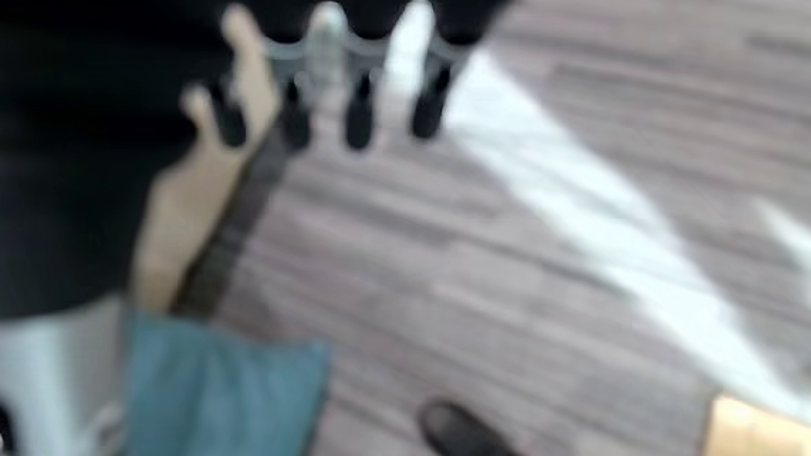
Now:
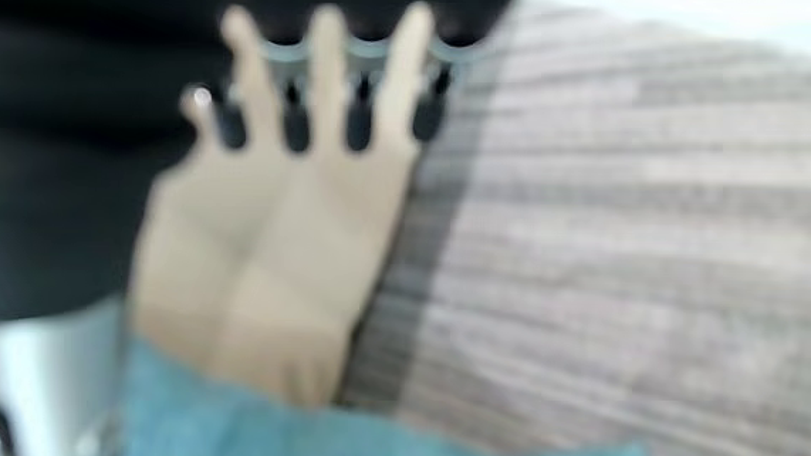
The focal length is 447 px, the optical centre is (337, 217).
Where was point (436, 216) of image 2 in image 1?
[257, 196]
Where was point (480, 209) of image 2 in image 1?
[285, 198]
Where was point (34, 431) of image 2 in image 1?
on the gripper
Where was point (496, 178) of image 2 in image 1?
[299, 179]
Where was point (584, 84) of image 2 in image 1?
hidden
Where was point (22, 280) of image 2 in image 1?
on the gripper
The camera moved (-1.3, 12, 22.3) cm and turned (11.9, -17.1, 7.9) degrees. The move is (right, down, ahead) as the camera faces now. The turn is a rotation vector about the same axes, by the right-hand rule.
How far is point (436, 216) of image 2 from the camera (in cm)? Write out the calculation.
In image 1: (257, 196)
Lens distortion: small
With the camera's turn undone = (257, 196) rotated by (-11.9, 17.1, -7.9) degrees = (396, 292)
Disparity in y = 292 - 216 = 76 px
Pixels from centre = 292 - 217 = 75 px
Depth = (focal length · move down - pixels from centre · move ahead) / disparity = (447 · 12 - 75 · 22.3) / 76 = (5364 - 1672.5) / 76 = 3691.5 / 76 = 48.6 cm
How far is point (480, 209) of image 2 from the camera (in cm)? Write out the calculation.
In image 1: (285, 198)
Lens distortion: small
With the camera's turn undone = (285, 198) rotated by (-11.9, 17.1, -7.9) degrees = (424, 290)
Disparity in y = 290 - 209 = 81 px
Pixels from centre = 290 - 217 = 73 px
Depth = (focal length · move down - pixels from centre · move ahead) / disparity = (447 · 12 - 73 · 22.3) / 81 = (5364 - 1627.9) / 81 = 3736.1 / 81 = 46.1 cm
